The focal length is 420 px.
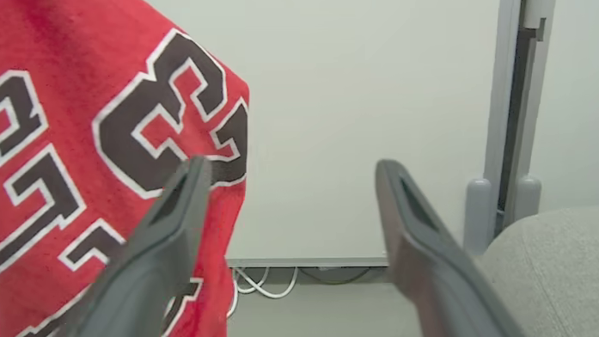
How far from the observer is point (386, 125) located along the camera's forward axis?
2.278ft

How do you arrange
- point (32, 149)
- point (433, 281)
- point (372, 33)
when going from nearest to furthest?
point (433, 281) → point (32, 149) → point (372, 33)

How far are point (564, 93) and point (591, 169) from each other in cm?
15.2

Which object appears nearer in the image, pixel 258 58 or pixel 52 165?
pixel 52 165

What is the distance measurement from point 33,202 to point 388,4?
577mm

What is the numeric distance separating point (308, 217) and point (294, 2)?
379 millimetres

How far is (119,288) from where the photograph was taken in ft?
0.242

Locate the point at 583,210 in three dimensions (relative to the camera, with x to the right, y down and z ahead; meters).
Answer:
(0.305, 0.045, 0.448)

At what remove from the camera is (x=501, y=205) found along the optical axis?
2.482 ft

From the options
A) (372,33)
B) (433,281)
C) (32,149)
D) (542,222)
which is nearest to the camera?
(433,281)

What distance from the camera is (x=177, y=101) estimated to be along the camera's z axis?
0.158m

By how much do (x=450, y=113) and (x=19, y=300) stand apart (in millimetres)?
645

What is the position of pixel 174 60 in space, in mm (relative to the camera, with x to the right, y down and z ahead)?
(-47, -41, 156)

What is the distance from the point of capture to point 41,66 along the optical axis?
5.51 inches

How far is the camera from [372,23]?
625 mm

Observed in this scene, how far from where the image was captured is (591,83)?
633 millimetres

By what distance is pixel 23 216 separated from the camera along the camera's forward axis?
0.142 m

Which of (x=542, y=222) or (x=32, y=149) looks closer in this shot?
(x=32, y=149)

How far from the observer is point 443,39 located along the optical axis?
62.5 centimetres

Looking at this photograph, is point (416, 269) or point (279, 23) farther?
point (279, 23)

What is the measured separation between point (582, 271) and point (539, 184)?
40.4cm

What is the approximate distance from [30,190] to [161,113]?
51 millimetres

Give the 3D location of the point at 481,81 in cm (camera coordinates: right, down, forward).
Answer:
(28.4, -13.6, 64.9)
